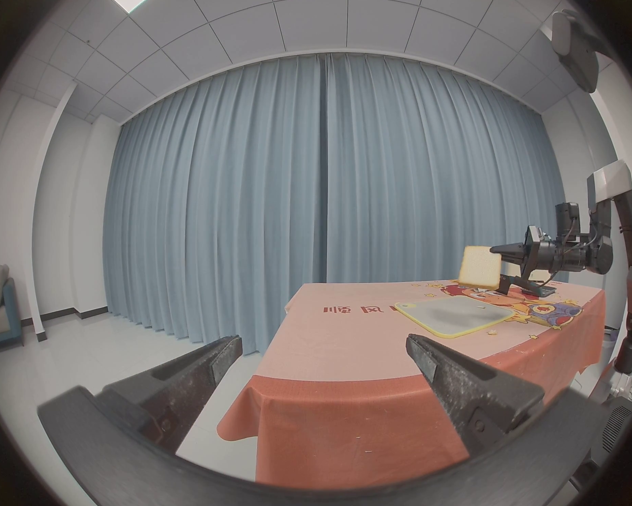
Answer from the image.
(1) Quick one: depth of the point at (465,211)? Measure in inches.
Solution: 44.4 in
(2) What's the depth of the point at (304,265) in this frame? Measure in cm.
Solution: 122.2 cm
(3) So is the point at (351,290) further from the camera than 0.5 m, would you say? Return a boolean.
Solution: true
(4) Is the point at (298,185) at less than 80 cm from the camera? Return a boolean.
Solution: false
